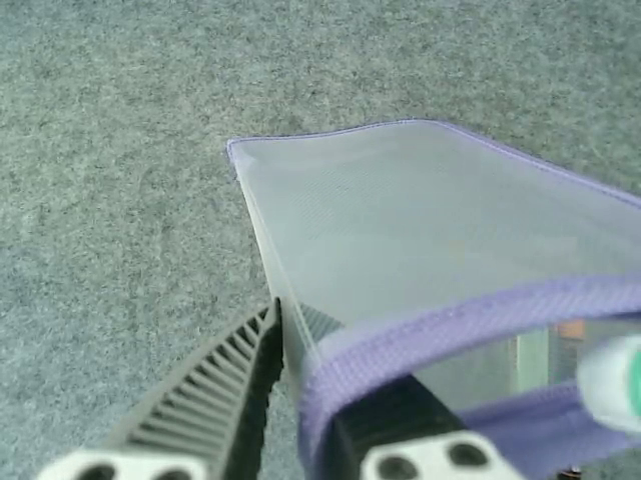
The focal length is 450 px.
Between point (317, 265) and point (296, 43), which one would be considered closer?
point (317, 265)

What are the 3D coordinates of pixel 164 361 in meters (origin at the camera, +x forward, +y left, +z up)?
(0.255, 0.086, -0.068)

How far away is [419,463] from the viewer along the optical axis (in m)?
0.073

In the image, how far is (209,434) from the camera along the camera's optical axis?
0.083 m

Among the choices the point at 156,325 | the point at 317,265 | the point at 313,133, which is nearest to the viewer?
the point at 317,265

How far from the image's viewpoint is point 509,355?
9.00 inches

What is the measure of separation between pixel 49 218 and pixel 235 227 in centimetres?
11.4

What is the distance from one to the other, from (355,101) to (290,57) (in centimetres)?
5.3

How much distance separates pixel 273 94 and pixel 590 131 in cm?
20.1

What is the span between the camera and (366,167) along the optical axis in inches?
9.84

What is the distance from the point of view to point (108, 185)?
11.01 inches

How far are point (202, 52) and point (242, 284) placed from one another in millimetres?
158

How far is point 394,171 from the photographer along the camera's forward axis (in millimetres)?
247

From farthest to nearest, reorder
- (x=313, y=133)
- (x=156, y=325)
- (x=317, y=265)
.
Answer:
(x=313, y=133) > (x=156, y=325) > (x=317, y=265)

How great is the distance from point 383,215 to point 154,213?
0.460 feet

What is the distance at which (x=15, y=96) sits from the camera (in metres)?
0.295

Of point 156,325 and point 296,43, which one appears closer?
point 156,325

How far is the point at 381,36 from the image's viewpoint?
0.302 meters

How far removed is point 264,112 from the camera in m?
0.290

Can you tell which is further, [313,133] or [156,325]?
[313,133]

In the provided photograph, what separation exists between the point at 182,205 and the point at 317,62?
0.128 meters

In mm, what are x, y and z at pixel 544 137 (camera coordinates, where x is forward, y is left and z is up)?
(283, -141, 64)

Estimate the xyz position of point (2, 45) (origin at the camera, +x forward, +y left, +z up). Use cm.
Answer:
(30.4, 21.4, 13.2)
